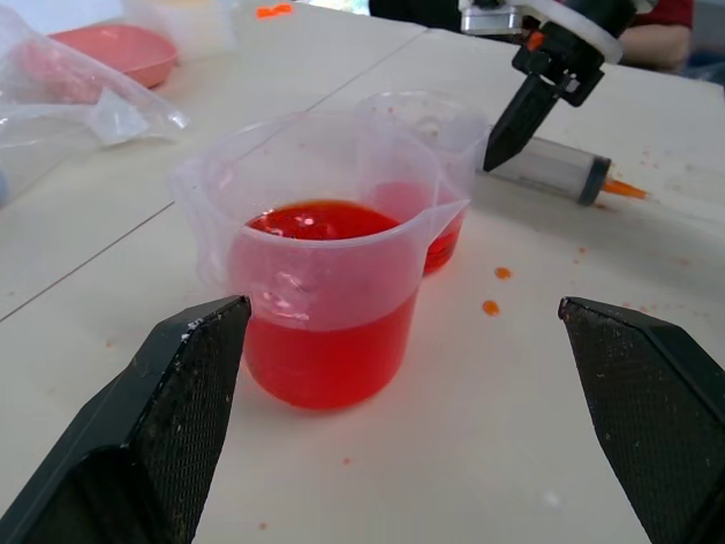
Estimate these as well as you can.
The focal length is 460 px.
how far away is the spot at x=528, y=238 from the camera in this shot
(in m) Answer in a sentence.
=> From the viewpoint of this photo, the spot at x=528, y=238 is 0.311 metres away.
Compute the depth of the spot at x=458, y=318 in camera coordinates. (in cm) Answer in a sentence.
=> Along the camera's viewing axis, the spot at x=458, y=318 is 25.6 centimetres out.
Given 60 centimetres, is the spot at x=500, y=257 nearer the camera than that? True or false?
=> true
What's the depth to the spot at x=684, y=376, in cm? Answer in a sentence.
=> Looking through the camera, the spot at x=684, y=376 is about 6.5 centimetres away.
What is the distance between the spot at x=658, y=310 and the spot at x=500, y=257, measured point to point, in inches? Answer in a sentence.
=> The spot at x=658, y=310 and the spot at x=500, y=257 sit about 3.8 inches from each other.
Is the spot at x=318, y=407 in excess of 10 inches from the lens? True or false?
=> false
